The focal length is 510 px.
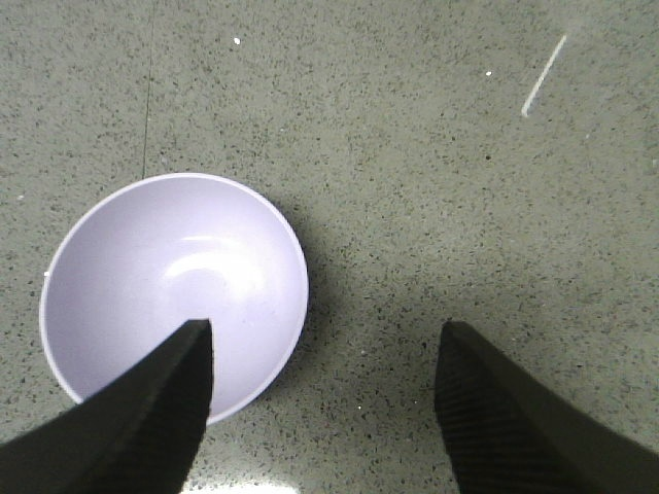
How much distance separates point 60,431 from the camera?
0.234 ft

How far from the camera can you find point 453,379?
0.351 feet

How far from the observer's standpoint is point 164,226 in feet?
0.98

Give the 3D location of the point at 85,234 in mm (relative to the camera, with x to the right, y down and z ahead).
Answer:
(-131, 2, 277)

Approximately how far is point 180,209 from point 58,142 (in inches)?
5.13

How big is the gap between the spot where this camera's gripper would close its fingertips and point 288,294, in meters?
0.16

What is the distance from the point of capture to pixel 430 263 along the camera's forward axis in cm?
32.6

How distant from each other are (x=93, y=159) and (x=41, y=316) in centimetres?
13.2

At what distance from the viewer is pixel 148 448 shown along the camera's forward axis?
7.8 cm

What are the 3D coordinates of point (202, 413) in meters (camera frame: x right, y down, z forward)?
(-0.026, 0.038, 0.106)

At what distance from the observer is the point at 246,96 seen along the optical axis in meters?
0.37

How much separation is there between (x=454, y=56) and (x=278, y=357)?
26.5 cm

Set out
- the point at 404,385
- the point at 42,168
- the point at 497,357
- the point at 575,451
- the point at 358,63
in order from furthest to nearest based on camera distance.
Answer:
1. the point at 358,63
2. the point at 42,168
3. the point at 404,385
4. the point at 497,357
5. the point at 575,451

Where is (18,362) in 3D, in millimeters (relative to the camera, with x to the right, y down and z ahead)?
(-181, 78, 301)

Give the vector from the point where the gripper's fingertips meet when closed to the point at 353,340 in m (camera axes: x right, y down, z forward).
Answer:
(0.015, 0.036, 0.187)

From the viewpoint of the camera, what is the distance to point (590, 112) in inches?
14.53

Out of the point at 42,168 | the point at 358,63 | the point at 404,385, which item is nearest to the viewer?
the point at 404,385

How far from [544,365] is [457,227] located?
3.84 inches

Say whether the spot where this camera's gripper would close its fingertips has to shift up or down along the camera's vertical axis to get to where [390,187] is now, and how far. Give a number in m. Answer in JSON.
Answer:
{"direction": "up", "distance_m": 0.059}

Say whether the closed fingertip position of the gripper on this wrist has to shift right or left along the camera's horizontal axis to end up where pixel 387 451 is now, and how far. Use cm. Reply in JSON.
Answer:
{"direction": "right", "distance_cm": 3.3}

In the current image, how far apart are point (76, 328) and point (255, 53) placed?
9.16 inches

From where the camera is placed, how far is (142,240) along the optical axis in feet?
0.98

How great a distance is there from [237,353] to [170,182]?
0.10 meters

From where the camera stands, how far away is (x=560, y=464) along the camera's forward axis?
0.07 meters

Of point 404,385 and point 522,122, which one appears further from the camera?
point 522,122

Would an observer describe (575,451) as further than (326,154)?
No

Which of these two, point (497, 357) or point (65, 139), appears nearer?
point (497, 357)
